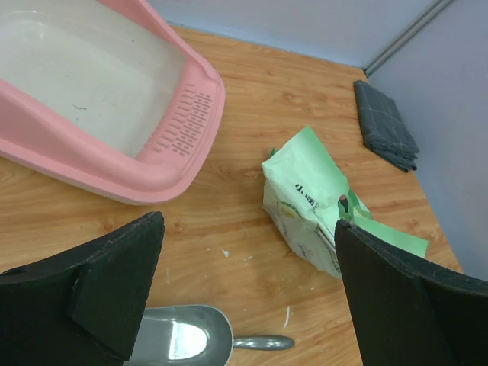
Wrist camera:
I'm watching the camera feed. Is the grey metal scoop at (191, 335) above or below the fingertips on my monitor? below
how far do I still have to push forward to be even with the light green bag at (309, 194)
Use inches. 6.1
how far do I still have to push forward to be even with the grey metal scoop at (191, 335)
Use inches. 0.5
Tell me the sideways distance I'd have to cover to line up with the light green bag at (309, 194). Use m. right by 0.074
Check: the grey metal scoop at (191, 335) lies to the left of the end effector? yep
